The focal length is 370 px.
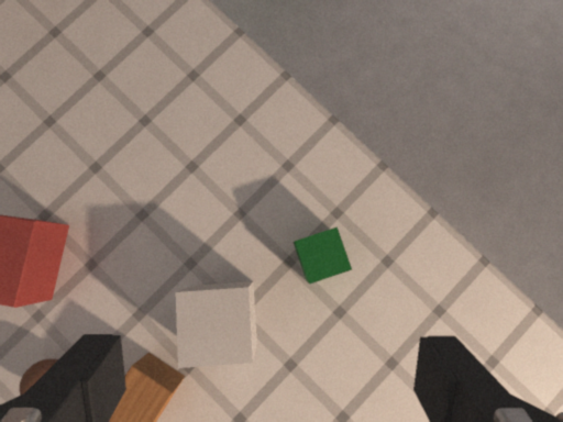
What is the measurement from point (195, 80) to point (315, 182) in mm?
123

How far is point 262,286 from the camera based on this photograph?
10.66 inches

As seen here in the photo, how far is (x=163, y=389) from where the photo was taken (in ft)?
0.757

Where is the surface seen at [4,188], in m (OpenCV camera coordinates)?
(-0.207, -0.017, 0.277)

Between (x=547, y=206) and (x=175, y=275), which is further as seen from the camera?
(x=547, y=206)

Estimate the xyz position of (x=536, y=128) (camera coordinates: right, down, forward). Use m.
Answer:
(0.829, -0.270, 1.203)

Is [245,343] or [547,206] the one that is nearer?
[245,343]

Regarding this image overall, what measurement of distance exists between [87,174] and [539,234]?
131.0cm

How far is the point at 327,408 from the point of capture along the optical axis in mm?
262

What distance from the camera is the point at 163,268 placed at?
0.890ft

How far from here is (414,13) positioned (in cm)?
124.3

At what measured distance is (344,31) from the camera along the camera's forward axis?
1.234 metres

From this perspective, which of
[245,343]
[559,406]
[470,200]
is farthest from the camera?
[470,200]

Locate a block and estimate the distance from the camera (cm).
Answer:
[216,324], 22.4 cm

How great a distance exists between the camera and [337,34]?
1.232 metres

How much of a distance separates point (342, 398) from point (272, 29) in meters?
1.223

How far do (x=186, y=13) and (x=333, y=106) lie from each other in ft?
3.157

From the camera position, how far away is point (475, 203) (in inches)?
46.21
